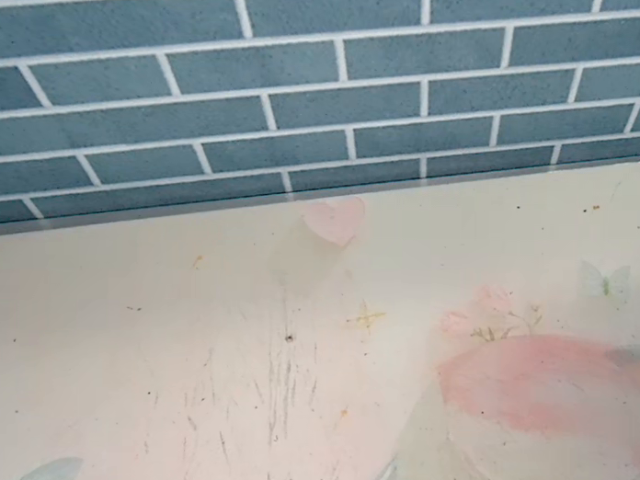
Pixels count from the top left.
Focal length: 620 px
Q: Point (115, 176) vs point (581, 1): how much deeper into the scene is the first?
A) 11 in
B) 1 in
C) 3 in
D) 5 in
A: D)
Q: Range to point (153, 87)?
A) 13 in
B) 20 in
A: B)
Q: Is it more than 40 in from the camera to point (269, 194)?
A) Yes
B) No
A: B)
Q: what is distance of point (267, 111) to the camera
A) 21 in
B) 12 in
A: A)
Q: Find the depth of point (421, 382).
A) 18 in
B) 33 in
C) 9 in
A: A)
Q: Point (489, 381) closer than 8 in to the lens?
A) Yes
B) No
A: B)
